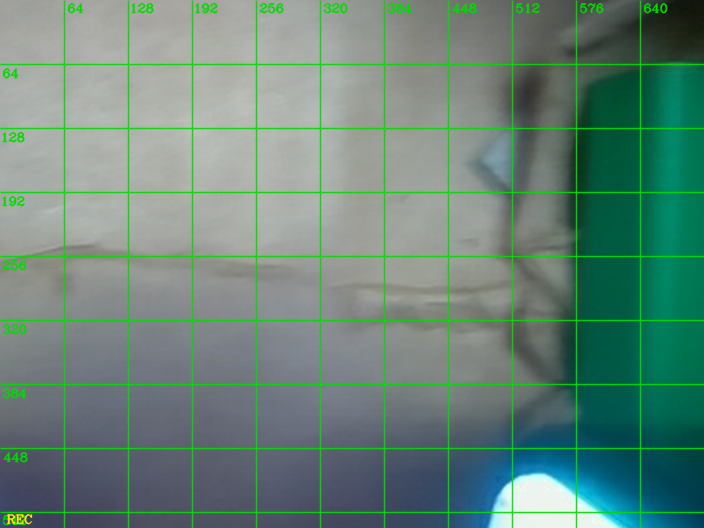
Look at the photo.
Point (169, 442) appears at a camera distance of 8.9 centimetres.
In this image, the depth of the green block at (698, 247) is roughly 9.1 centimetres.
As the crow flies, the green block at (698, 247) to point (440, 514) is 5.0 centimetres.
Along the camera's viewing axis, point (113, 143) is 8.7 centimetres out.
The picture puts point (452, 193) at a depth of 10.1 centimetres.
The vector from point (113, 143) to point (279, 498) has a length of 5.5 centimetres.
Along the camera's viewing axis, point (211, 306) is 9.1 centimetres out.
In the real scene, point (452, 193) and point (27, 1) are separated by 6.6 centimetres, point to point.
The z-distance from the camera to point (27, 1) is 8.3 centimetres.
